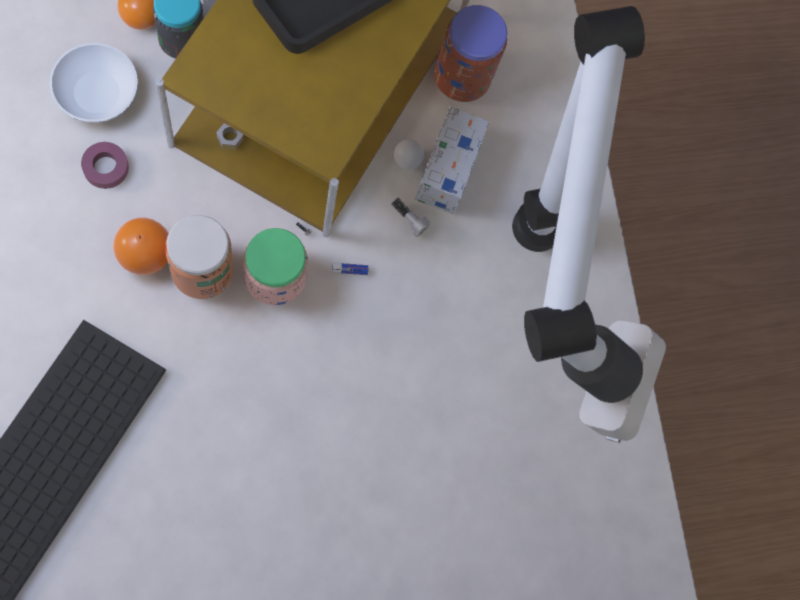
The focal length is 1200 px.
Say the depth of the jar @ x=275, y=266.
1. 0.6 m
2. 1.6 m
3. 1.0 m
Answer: 2
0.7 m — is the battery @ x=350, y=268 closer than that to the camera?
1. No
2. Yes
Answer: 1
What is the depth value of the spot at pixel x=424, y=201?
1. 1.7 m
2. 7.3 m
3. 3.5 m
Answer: 1
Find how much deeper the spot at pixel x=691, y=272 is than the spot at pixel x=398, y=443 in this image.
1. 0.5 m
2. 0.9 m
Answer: 2
